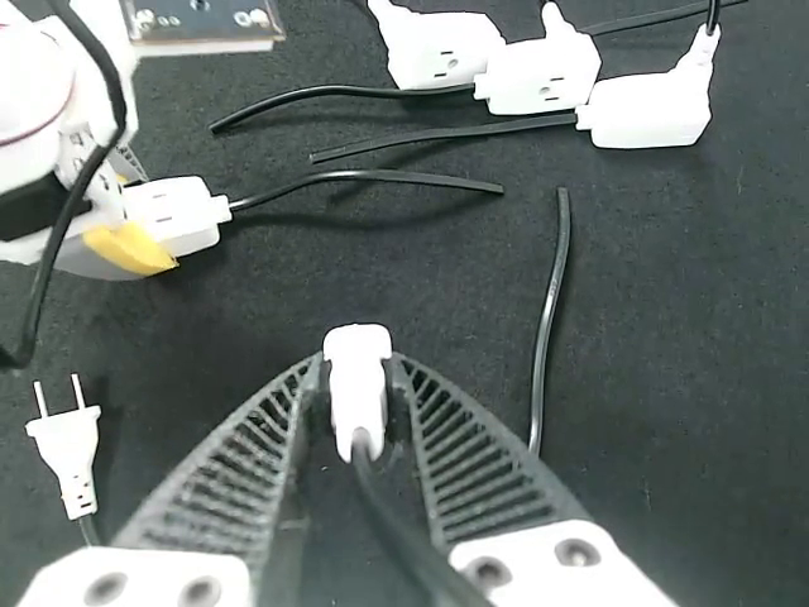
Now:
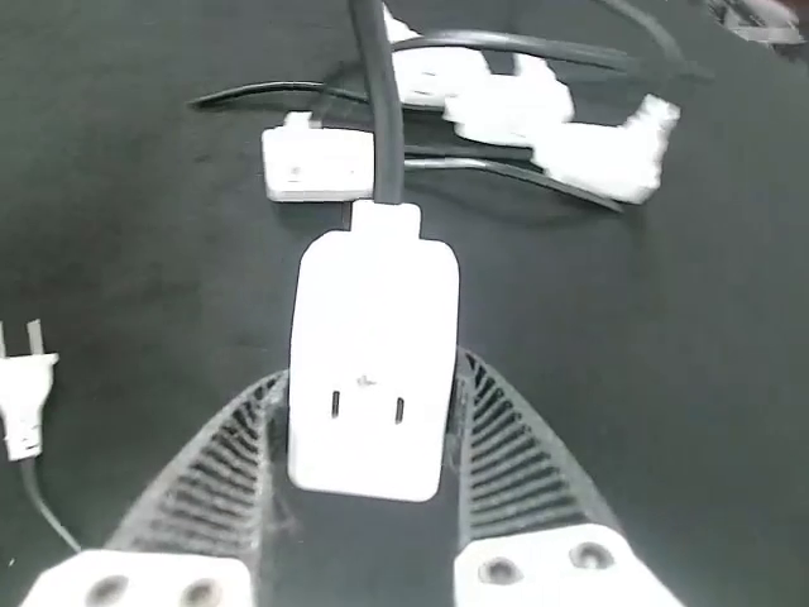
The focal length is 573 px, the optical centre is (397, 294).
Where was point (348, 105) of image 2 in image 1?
[371, 103]
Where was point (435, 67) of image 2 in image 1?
[448, 43]
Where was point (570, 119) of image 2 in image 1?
[607, 75]
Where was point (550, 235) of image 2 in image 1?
[607, 201]
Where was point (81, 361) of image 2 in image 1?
[127, 408]
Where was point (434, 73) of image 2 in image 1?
[451, 51]
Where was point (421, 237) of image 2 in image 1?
hidden
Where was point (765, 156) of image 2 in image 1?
out of view
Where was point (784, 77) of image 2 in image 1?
out of view
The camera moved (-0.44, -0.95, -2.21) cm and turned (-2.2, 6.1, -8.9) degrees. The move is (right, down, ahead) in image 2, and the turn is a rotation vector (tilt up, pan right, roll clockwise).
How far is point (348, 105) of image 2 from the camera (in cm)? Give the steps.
Same point in image 1: (371, 103)
Lens distortion: small
Without the rotation = (371, 103) rotated by (2.2, -6.1, 8.9) degrees = (341, 70)
Parallax in y = 70 - 105 = -35 px
Pixels from centre = 70 - 294 = -224 px
Depth = (focal length * move down - pixels from centre * move ahead) / parallax = (573 * (-0.95) - (-224) * (-2.21)) / (-35) = (-544.35 - 495.04) / (-35) = -1039.39 / (-35) = 29.7 cm
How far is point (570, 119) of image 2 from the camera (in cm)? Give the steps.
Same point in image 1: (607, 75)
Lens distortion: small
Without the rotation = (607, 75) rotated by (2.2, -6.1, 8.9) degrees = (575, 88)
Parallax in y = 88 - 119 = -31 px
Pixels from centre = 88 - 294 = -206 px
Depth = (focal length * move down - pixels from centre * move ahead) / parallax = (573 * (-0.95) - (-206) * (-2.21)) / (-31) = (-544.35 - 455.26) / (-31) = -999.61 / (-31) = 32.2 cm
